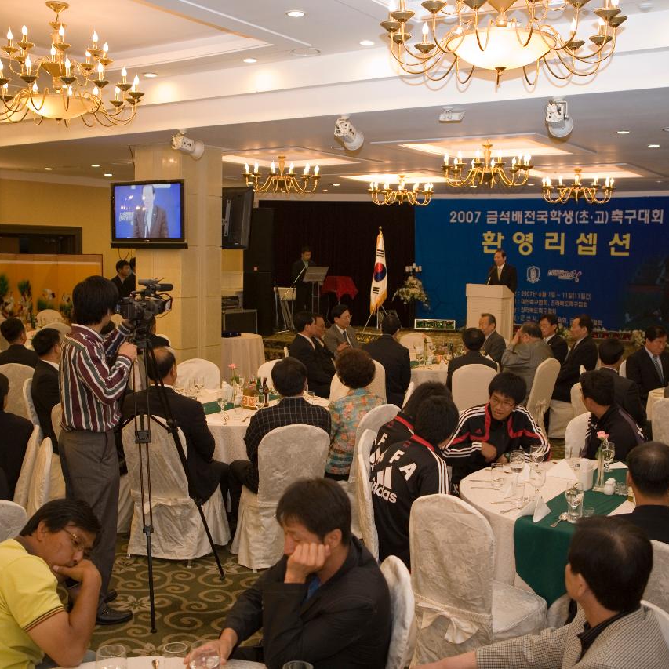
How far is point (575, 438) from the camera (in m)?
4.922
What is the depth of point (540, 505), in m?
3.645
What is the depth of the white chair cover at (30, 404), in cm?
593.0
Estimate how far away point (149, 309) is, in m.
3.824
